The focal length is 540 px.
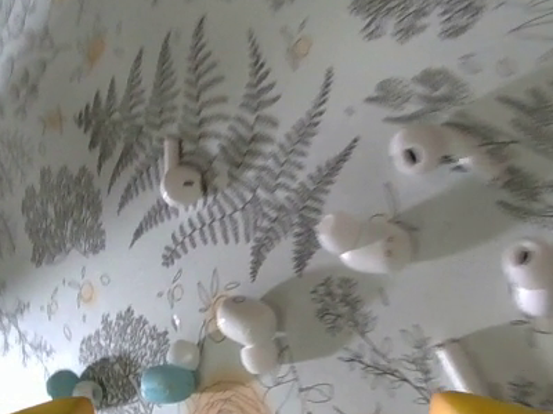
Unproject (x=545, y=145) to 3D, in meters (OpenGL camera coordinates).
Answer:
(0.072, 0.016, -0.147)

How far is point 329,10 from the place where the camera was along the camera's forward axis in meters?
0.193

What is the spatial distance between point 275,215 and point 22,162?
17.4cm

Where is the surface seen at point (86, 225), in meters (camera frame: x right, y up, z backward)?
(-0.090, -0.009, -0.252)

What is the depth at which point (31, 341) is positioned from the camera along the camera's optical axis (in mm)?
262

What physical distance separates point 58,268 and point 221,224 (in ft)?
0.340

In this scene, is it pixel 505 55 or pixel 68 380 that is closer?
pixel 505 55

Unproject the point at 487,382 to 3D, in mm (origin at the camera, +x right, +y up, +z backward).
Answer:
(56, -47, -145)

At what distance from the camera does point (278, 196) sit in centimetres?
19.3

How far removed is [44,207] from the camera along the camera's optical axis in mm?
274

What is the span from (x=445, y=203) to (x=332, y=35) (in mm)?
74

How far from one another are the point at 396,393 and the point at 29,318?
19.3 cm

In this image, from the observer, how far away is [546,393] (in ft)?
0.450

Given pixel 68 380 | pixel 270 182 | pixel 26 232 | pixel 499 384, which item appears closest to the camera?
pixel 499 384

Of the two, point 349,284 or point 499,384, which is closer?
point 499,384

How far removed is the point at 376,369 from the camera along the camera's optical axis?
0.533 ft

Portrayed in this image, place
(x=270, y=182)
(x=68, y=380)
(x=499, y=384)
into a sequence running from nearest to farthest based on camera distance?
(x=499, y=384)
(x=270, y=182)
(x=68, y=380)

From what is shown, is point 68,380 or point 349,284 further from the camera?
point 68,380

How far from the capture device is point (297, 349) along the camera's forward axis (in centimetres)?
17.8

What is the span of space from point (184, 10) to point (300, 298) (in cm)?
13.9

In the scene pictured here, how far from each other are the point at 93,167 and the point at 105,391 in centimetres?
10.3

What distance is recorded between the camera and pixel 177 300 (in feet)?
0.696

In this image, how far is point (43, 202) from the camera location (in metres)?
0.275
